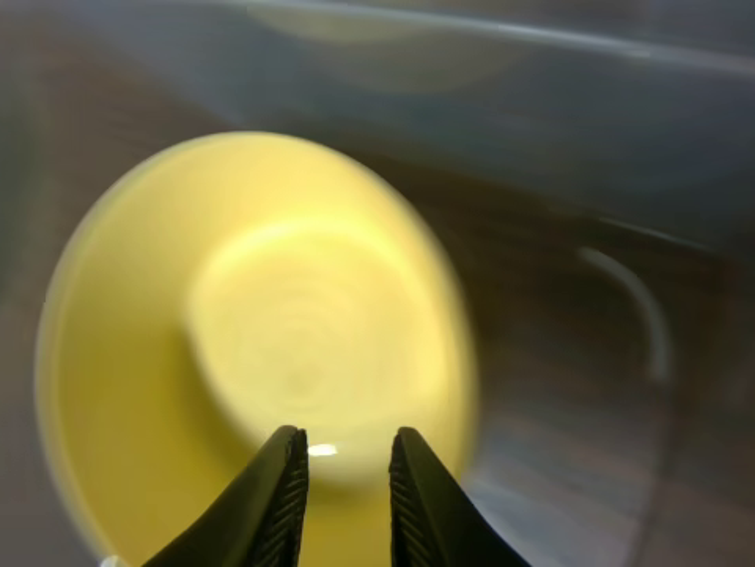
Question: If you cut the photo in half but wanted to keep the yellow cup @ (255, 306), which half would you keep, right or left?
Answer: left

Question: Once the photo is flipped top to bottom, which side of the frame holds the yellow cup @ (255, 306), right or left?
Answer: left

